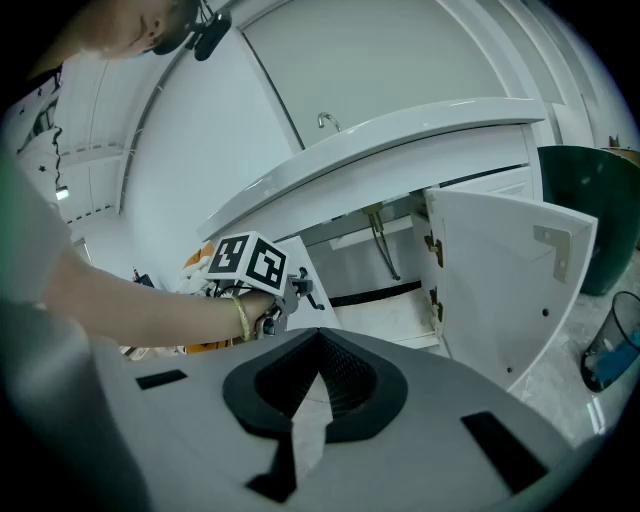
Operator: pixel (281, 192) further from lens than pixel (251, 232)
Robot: yes
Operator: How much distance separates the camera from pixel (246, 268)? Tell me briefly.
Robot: Around 15.4 cm.
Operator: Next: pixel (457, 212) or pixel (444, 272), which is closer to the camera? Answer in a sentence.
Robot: That's pixel (457, 212).
